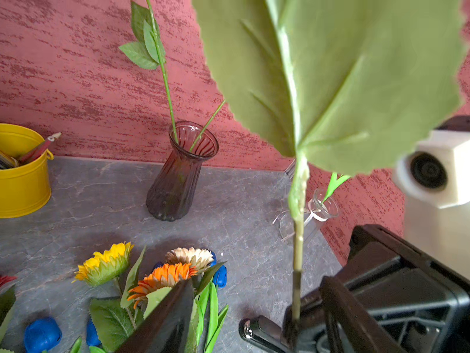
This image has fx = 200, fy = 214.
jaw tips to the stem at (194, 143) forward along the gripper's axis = 314 millimeters
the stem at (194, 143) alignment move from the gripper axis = left: 125 millimeters; down: 38 millimeters
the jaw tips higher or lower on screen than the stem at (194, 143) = lower
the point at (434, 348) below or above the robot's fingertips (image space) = below
